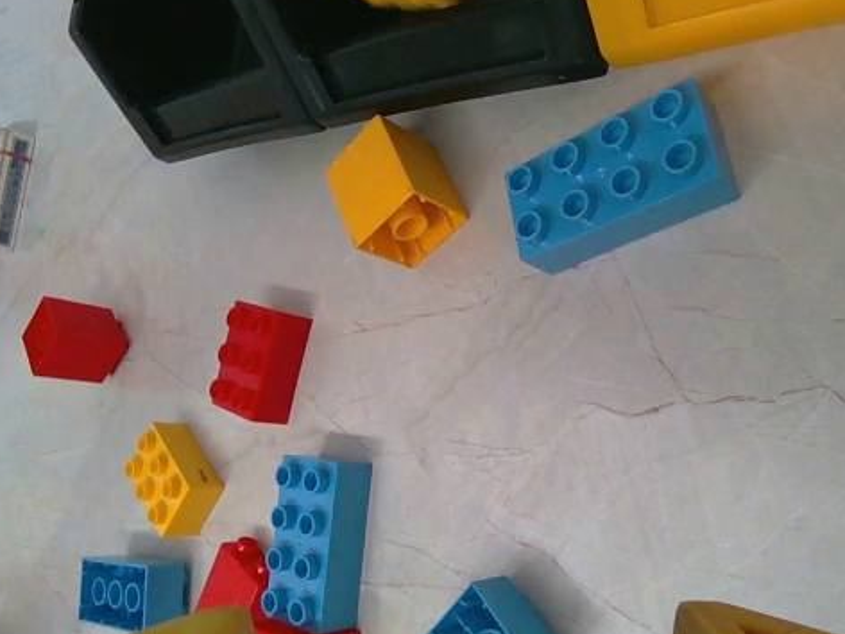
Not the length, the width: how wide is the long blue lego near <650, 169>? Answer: roughly 0.035 meters
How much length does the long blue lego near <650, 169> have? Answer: roughly 0.063 meters
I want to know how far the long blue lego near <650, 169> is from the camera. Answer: roughly 0.197 meters
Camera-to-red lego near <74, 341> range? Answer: roughly 0.377 meters
